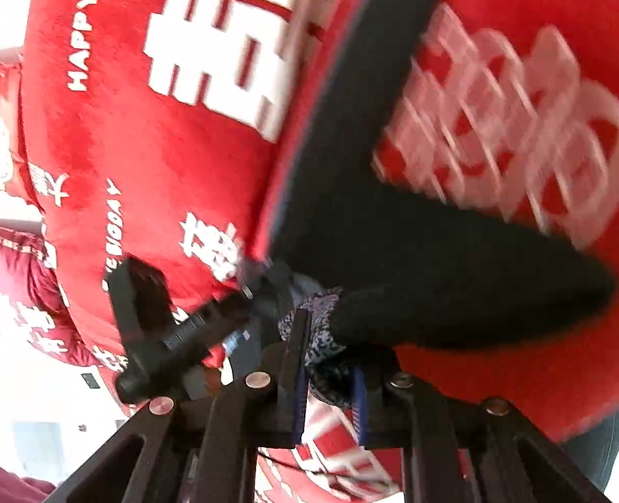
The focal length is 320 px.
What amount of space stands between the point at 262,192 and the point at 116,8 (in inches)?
16.04

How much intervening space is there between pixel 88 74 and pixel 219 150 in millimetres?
281

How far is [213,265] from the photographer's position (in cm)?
65.3

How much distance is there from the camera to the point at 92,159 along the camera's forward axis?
19.07 inches

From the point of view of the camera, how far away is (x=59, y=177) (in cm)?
49.0

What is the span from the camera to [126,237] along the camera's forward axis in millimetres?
629

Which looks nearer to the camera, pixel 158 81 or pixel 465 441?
pixel 465 441

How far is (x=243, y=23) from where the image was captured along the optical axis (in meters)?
0.345

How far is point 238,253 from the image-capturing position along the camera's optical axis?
610 mm

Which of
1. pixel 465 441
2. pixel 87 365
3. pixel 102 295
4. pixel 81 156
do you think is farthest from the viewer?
pixel 87 365

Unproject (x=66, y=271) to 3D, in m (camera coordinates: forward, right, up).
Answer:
(0.675, -0.662, -0.061)

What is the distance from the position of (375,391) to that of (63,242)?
0.828 m

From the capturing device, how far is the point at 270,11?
331 mm

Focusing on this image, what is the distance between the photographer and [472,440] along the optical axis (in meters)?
0.061

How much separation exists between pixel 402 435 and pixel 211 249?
59.6 centimetres

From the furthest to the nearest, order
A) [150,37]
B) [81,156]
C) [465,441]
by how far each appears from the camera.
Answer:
1. [81,156]
2. [150,37]
3. [465,441]

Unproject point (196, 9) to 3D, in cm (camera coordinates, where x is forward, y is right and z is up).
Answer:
(32.5, -16.4, 33.3)

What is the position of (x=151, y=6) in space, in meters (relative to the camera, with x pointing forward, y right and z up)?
(0.307, -0.233, 0.344)

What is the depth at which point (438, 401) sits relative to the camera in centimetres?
6.9

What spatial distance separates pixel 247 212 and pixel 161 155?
0.606 ft

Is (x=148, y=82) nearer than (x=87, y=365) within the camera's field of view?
Yes

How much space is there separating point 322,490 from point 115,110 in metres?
0.703
